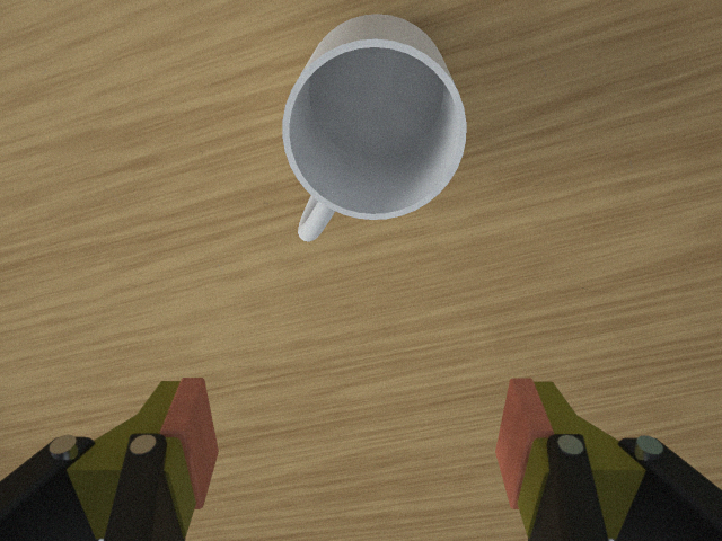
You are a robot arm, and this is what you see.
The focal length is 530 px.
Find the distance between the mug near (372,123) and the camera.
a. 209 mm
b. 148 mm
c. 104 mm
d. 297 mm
d. 297 mm

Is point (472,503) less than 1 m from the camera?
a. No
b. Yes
b. Yes

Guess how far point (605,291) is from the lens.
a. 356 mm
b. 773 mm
a. 356 mm

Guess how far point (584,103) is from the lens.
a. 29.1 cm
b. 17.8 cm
a. 29.1 cm

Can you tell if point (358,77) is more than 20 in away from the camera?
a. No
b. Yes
a. No

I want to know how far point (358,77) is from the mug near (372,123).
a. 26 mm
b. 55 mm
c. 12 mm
a. 26 mm

